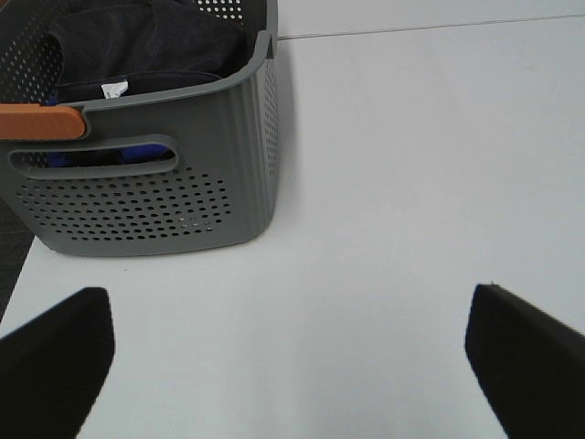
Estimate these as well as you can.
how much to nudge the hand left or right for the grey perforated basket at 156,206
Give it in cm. left 11cm
